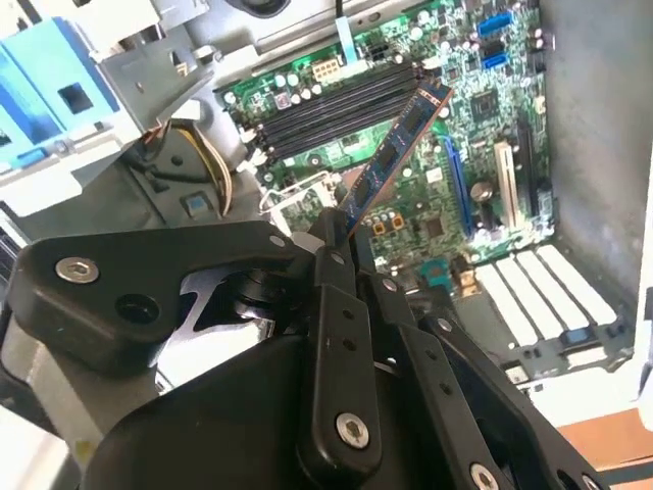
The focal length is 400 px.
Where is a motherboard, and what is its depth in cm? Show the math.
Location: (467, 201)
Edge pixels: (371, 30), (469, 293)
Span in the image = √((469 - 371)² + (293 - 30)²) = 281 px
True span ≈ 25.2 cm
Depth = focal length · true span / span in the image = 400 · 25.2 / 281 = 35.9 cm
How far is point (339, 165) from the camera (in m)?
0.35
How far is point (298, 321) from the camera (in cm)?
10.1
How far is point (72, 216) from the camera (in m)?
0.26
